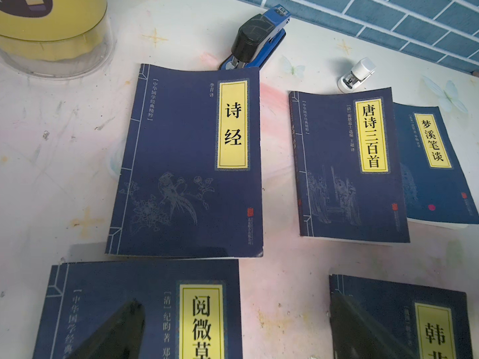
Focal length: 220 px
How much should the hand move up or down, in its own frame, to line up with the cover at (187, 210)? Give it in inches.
down: 1.1
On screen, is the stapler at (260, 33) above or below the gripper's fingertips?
above
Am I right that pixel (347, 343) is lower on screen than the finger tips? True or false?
true
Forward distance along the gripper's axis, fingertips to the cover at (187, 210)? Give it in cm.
10.1
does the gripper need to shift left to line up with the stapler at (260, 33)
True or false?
false
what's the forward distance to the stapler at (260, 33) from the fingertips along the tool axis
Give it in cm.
21.5
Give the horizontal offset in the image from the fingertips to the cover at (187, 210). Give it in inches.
left: 1.7
